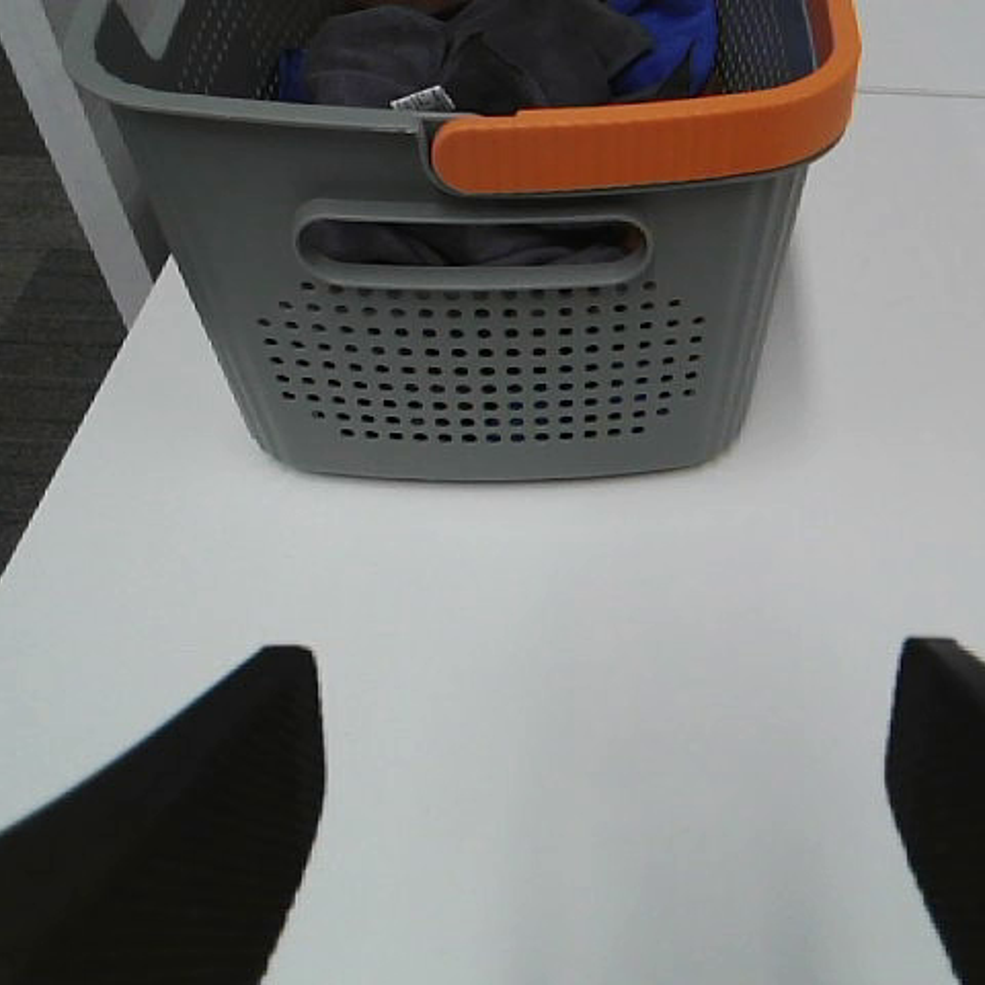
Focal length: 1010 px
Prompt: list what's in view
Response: A grey basket with an orange handle, dark and blue cloth items inside it, a white tabletop, some dark floor and two black gripper fingers.

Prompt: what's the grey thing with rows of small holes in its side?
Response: It's a plastic basket.

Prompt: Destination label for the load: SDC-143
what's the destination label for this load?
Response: The destination label is SDC-143.

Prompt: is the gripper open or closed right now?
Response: The gripper is open, with a wide gap between its two black fingers.

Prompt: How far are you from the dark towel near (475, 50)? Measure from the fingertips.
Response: approx. 44.1cm

